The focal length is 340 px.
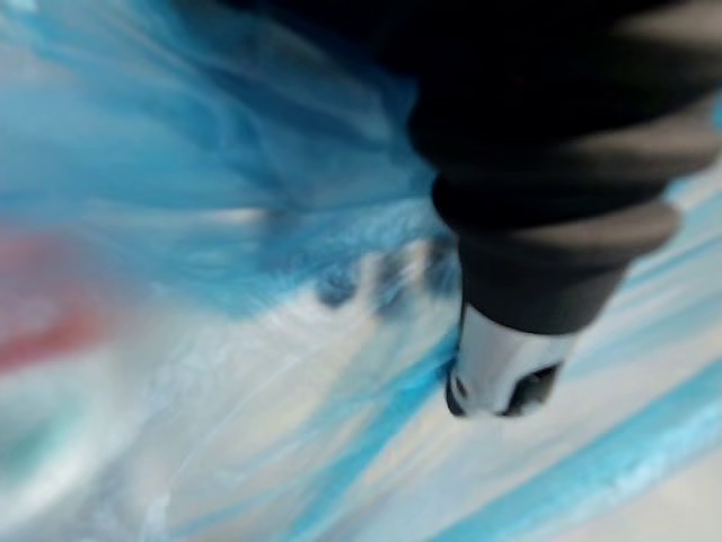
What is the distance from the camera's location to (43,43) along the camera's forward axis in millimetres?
153
